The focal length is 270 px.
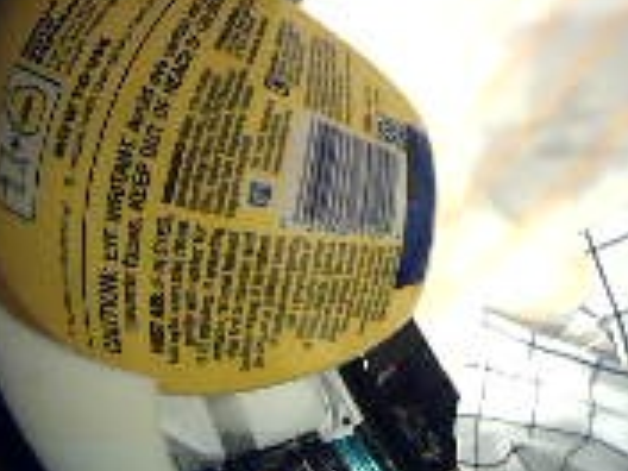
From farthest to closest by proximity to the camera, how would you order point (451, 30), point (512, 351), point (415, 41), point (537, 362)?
point (415, 41)
point (451, 30)
point (512, 351)
point (537, 362)

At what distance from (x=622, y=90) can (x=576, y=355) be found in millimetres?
226

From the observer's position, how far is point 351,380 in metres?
0.343

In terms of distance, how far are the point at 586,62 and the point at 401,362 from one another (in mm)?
425

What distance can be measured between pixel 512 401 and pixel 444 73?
1.240ft

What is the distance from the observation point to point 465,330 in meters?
0.245

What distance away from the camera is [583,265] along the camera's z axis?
14.0 cm

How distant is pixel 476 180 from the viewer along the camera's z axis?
229 millimetres

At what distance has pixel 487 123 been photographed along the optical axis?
215 millimetres

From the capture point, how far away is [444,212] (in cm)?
26.5

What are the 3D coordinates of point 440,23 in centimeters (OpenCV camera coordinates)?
(14.7, -29.4, 26.9)

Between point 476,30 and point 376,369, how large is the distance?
19.40 inches

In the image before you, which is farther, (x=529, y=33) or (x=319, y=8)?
(x=319, y=8)

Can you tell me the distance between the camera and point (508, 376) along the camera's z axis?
0.191 m

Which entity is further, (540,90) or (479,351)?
(479,351)

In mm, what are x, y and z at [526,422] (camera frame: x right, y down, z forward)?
(167, 190, 172)

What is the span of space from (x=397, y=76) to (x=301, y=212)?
37.1 centimetres

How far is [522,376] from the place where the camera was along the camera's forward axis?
17.7 centimetres

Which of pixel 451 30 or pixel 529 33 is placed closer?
pixel 529 33

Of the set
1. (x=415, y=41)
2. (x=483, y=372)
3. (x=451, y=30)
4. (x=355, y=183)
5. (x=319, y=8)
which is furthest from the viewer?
(x=319, y=8)

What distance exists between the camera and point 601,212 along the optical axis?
0.409ft

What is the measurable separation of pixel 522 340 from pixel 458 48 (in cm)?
33.8

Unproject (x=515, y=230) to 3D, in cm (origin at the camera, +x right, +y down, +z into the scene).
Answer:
(17.6, 0.1, 19.4)
